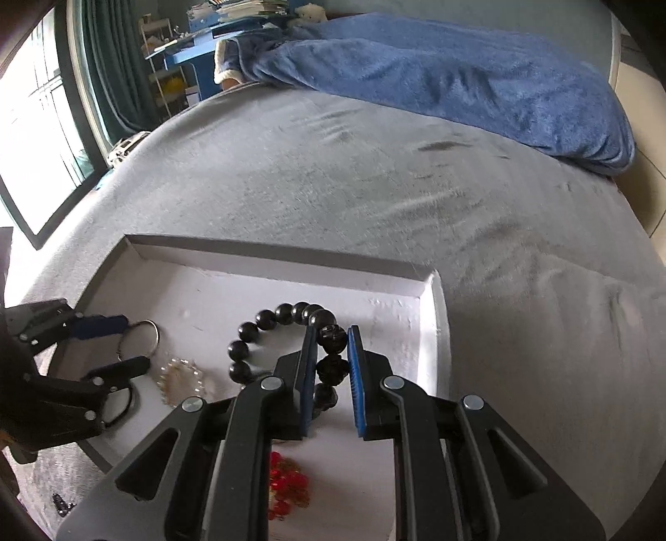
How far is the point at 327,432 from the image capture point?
5.14 inches

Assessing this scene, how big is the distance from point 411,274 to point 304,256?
0.074m

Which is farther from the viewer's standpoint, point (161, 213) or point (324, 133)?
point (324, 133)

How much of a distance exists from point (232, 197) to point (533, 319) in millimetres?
344

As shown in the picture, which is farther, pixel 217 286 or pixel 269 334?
pixel 217 286

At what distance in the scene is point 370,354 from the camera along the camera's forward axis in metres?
0.098

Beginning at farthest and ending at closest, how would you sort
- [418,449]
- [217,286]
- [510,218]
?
[510,218]
[217,286]
[418,449]

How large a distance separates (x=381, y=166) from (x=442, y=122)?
34.5cm

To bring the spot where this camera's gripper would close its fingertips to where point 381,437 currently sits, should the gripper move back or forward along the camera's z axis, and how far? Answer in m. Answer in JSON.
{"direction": "back", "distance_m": 0.065}

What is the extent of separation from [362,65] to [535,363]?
0.790m

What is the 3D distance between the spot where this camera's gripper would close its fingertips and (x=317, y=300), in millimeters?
61

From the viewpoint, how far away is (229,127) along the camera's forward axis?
0.454 meters

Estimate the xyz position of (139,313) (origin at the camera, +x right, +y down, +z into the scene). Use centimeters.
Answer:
(-17.4, 3.7, 18.4)

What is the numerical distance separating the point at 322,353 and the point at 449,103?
0.696 m

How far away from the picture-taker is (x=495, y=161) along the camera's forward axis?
0.349 m

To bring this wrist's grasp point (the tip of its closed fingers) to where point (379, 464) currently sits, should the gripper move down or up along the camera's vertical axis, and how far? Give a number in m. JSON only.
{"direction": "down", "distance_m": 0.074}

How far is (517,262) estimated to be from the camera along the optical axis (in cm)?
21.0

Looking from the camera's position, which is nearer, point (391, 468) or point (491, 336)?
point (391, 468)

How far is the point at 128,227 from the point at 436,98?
2.423 ft

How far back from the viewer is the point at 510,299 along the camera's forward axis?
18.4 centimetres

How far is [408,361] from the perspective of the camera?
155 mm

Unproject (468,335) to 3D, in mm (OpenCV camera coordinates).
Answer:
(104, 47, 168)

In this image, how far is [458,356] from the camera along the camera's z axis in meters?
0.159

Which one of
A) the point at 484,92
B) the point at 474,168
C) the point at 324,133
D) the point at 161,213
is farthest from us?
the point at 484,92

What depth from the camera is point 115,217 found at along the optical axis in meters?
0.283

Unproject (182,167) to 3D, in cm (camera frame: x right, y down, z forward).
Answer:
(-25.1, -17.9, 35.7)

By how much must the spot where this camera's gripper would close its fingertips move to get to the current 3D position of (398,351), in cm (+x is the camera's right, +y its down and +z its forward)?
(4.4, 1.5, 3.0)
